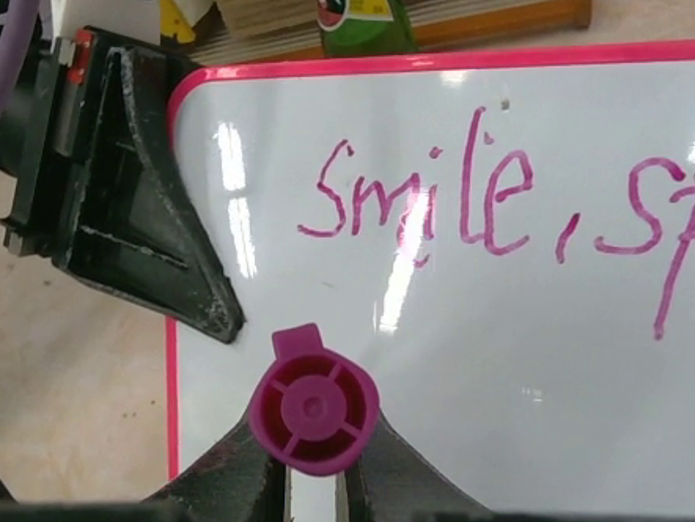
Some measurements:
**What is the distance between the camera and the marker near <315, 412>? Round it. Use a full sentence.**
The distance from the camera to the marker near <315, 412> is 3 inches.

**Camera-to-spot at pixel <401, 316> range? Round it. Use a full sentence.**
The spot at pixel <401, 316> lies at roughly 9 inches from the camera.

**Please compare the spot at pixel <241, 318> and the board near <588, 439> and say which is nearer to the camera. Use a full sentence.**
Depth-wise, of the spot at pixel <241, 318> and the board near <588, 439>, the nearer is the board near <588, 439>.

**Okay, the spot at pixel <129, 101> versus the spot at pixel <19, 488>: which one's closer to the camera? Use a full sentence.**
For the spot at pixel <129, 101> versus the spot at pixel <19, 488>, closer to the camera is the spot at pixel <129, 101>.

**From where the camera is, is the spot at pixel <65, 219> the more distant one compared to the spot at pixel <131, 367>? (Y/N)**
N

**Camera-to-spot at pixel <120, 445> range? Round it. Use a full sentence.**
From the viewpoint of this photo, the spot at pixel <120, 445> is 16 inches away.

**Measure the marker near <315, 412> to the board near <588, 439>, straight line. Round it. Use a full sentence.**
The 3D distance between the marker near <315, 412> and the board near <588, 439> comes to 6 inches.

